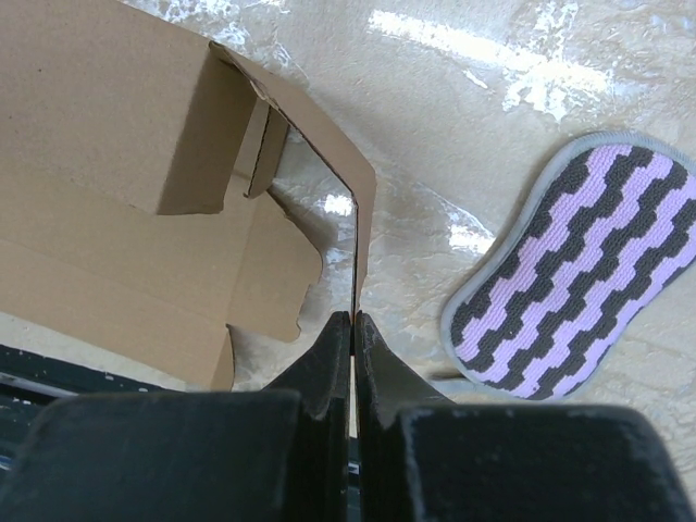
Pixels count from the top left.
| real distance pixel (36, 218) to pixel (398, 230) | 8.1 in |
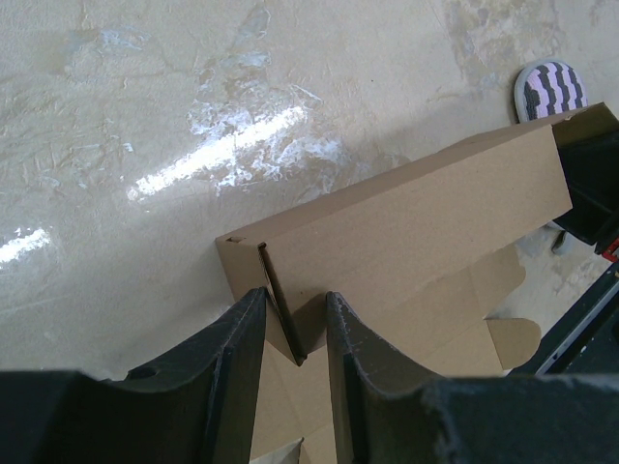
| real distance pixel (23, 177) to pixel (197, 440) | 7.2 in |
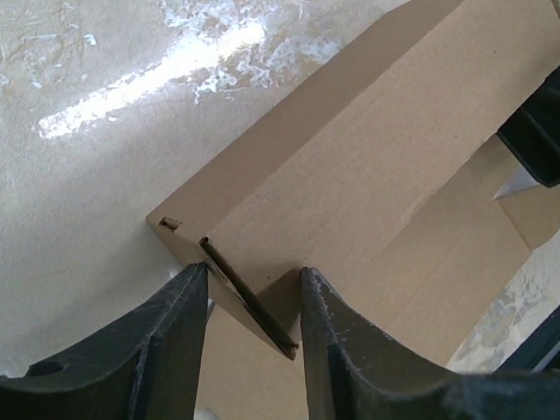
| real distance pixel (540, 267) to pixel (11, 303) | 13.0 in |
